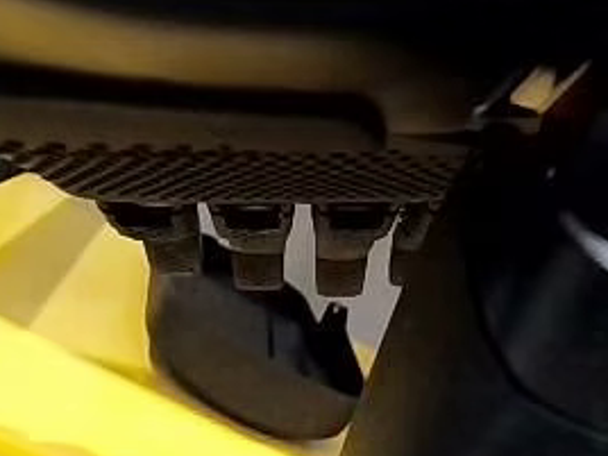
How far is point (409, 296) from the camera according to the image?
0.078 m

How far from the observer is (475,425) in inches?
2.68

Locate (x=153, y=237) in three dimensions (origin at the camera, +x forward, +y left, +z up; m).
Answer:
(0.131, 0.028, -0.002)

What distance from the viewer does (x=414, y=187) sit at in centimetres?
8.3

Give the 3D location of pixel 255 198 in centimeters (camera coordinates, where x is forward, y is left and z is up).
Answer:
(9.3, 0.6, 0.4)

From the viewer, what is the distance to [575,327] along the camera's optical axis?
0.061 metres

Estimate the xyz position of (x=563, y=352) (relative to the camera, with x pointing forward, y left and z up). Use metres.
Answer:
(0.062, -0.024, -0.011)

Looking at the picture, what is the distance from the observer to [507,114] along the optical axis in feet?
0.220

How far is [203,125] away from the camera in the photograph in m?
0.066

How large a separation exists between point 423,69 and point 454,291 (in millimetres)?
22

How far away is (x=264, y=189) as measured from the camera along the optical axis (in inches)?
3.53

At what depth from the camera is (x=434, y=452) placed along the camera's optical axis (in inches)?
2.81

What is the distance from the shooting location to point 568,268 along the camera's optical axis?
2.35 inches
